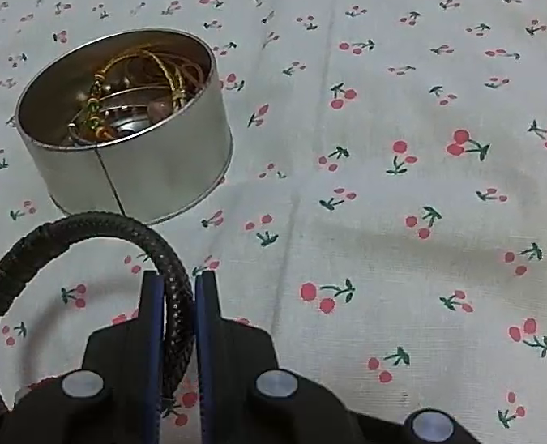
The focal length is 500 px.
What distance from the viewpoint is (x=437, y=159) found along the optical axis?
0.20 meters

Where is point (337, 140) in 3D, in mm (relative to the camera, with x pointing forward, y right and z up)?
(217, 29, 35)

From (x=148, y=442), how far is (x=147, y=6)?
326mm

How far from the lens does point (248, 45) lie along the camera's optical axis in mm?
281

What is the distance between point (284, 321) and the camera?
0.17m

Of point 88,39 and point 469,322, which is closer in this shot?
point 469,322

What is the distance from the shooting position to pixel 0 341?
0.19 meters

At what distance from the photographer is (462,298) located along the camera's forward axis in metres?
0.17

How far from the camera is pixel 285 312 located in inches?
6.65

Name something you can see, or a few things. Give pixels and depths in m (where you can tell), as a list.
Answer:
- round silver tin (129, 155): 0.191 m
- black braided bracelet (32, 272)

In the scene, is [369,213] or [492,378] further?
[369,213]

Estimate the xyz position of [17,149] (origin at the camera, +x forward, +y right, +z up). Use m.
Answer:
(0.255, -0.145, 0.040)

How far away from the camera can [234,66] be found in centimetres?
27.3

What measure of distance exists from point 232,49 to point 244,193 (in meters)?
0.11

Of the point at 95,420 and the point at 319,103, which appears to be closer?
the point at 95,420

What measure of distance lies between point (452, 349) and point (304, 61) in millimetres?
165

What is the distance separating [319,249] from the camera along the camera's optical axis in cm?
17.6

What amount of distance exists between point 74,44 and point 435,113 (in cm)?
25.0
